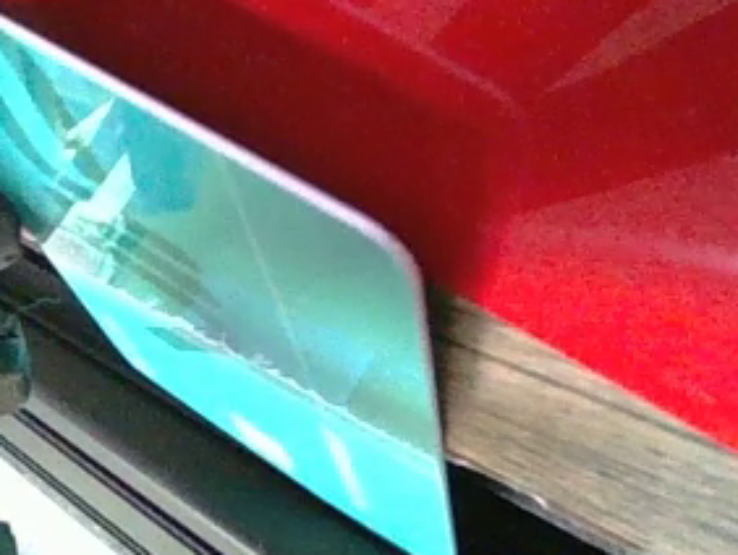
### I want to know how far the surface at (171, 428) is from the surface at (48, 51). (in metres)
Approx. 0.093 m.

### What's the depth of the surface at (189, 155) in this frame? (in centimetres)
Approx. 6.2 cm.

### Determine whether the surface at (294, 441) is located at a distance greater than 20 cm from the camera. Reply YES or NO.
NO.

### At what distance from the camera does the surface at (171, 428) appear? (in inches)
Approx. 5.9 in.

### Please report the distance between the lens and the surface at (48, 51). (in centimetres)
Approx. 6.5 cm.

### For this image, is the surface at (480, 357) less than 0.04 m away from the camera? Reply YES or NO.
NO.

